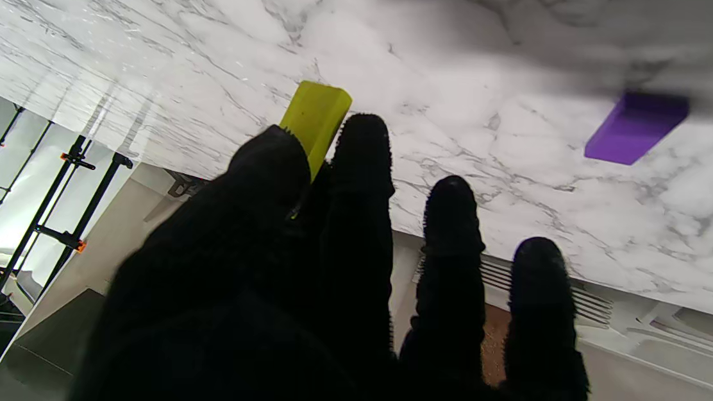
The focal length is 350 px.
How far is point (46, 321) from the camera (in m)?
0.834
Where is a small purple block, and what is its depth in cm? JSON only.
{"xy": [645, 114], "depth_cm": 12.6}
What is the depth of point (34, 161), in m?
4.116
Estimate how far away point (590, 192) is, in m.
0.209
